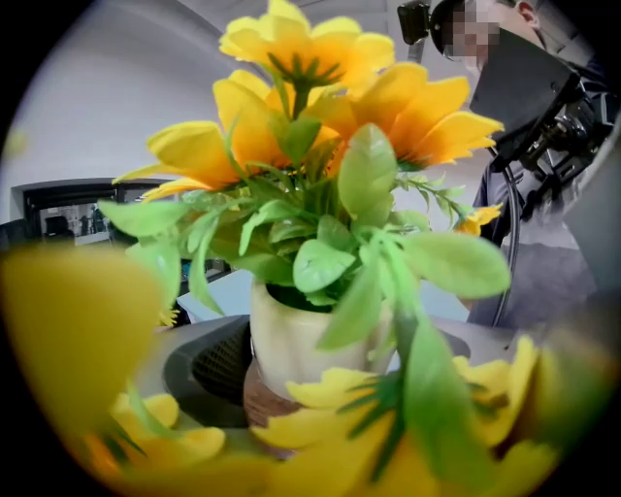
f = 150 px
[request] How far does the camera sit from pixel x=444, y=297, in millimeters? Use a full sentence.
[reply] From the lens, pixel x=444, y=297 is about 564 mm away.
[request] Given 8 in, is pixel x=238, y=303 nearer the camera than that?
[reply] nope
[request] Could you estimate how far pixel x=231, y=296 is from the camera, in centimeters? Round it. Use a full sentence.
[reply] In this image, the depth of pixel x=231, y=296 is roughly 50 cm.
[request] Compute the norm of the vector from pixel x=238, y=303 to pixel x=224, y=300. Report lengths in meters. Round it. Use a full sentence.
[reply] Going straight from pixel x=238, y=303 to pixel x=224, y=300 covers 0.06 m.
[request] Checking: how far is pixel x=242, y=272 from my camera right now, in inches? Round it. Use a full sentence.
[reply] Looking through the camera, pixel x=242, y=272 is about 28 in away.
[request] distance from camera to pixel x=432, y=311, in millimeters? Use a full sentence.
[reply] Relative to the camera, pixel x=432, y=311 sits at a depth of 477 mm.
